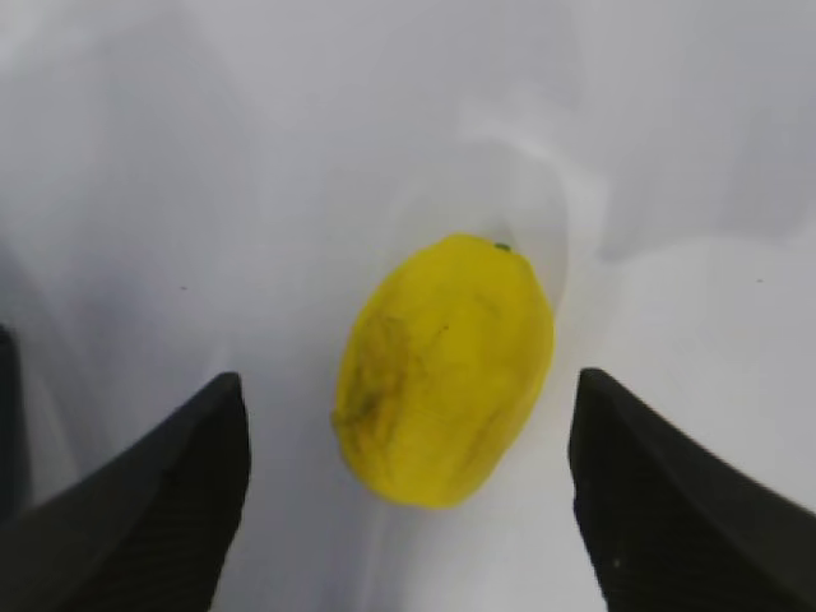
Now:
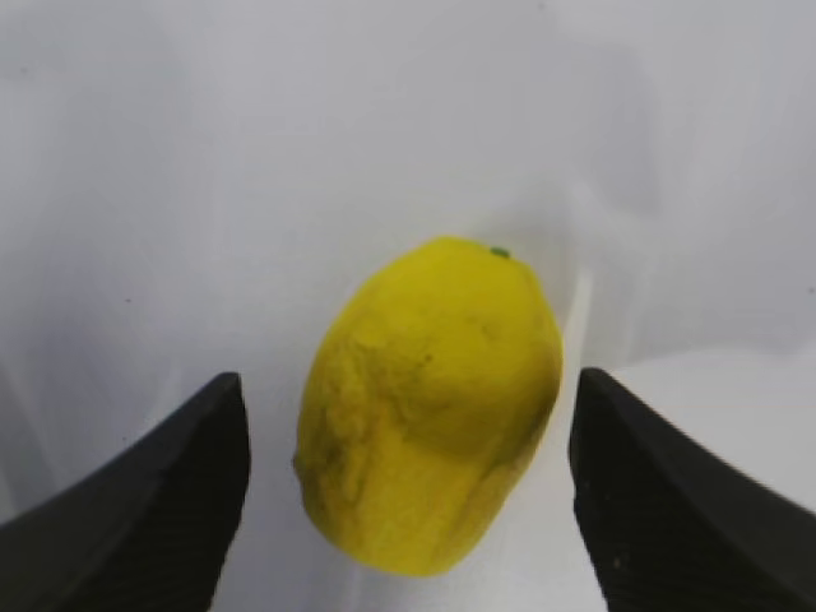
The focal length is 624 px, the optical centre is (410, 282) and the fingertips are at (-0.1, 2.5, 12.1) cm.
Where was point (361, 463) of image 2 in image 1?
[391, 411]
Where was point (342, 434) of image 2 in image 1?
[374, 389]
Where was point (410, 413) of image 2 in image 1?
[431, 370]
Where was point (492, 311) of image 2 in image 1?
[496, 292]
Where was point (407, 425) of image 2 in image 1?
[428, 380]
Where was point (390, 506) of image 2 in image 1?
[415, 445]
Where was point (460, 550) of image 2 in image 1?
[472, 483]
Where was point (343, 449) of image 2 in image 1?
[376, 401]
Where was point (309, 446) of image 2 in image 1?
[345, 401]
